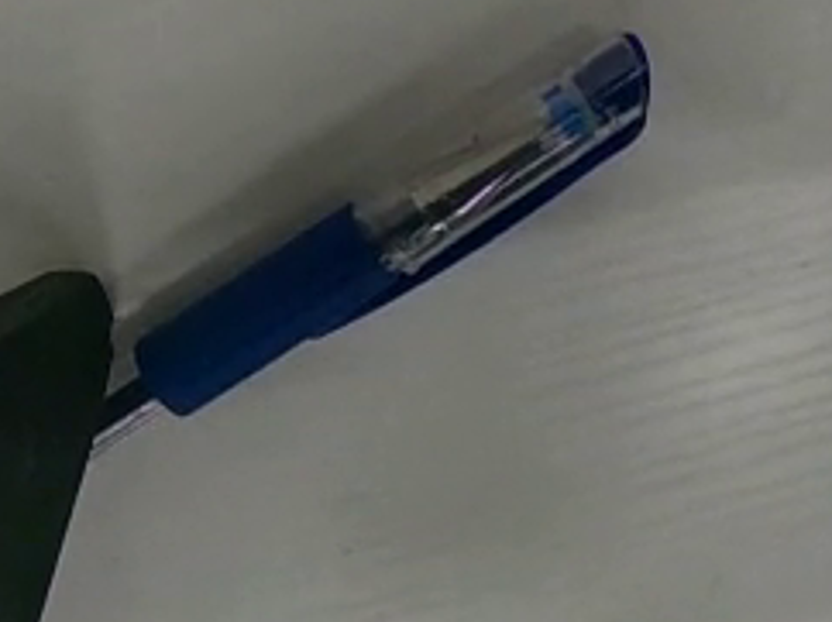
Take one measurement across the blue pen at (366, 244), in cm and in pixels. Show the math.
Physical span ≈ 1.1 cm
Opposite edges: (345, 209), (397, 294)
Apparent span = √((397 - 345)² + (294 - 209)²) = 100 px
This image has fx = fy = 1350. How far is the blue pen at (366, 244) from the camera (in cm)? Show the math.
Depth = focal length × physical span / apparent span = 1350 × 1.1 / 100 = 14.9 cm
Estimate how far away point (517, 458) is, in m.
0.17
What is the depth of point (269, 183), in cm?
14.9
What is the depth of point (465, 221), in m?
0.15
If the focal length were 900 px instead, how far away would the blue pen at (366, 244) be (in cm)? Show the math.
Depth = focal length × physical span / apparent span = 900 × 1.1 / 100 = 9.9 cm
